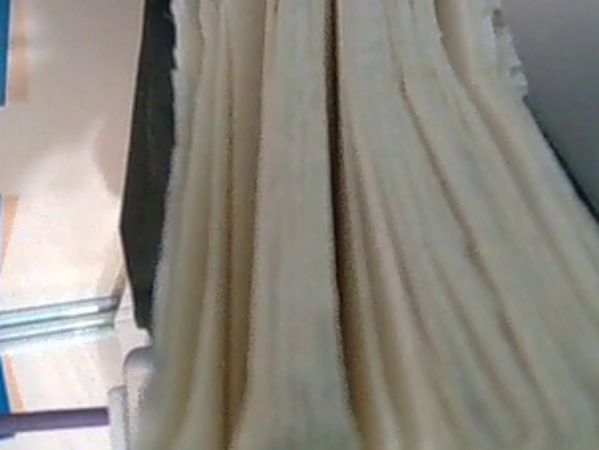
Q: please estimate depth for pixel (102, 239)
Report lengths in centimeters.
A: 82.5 cm
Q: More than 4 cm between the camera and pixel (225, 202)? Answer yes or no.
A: yes
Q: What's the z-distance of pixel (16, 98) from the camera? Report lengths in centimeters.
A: 60.0 cm
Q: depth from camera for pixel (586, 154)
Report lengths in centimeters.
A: 26.1 cm
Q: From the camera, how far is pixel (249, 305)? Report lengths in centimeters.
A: 6.0 cm
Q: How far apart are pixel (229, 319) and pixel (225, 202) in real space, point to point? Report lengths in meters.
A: 0.010 m
